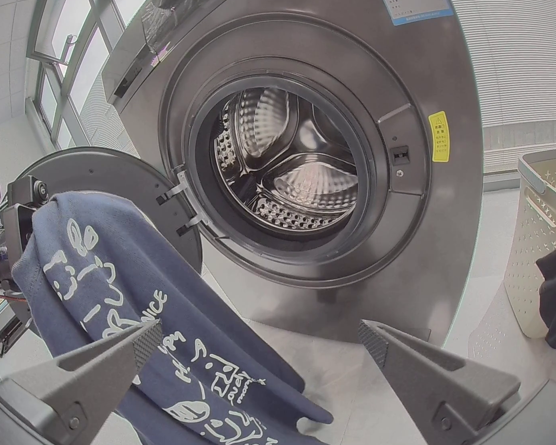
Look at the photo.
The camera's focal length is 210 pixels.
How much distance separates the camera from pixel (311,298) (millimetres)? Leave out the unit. 439
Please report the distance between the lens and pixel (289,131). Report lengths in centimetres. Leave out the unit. 54.1
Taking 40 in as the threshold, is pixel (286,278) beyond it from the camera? no
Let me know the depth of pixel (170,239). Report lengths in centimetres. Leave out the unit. 38.8
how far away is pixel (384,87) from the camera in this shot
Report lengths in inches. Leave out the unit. 7.3
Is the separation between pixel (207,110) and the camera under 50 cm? yes
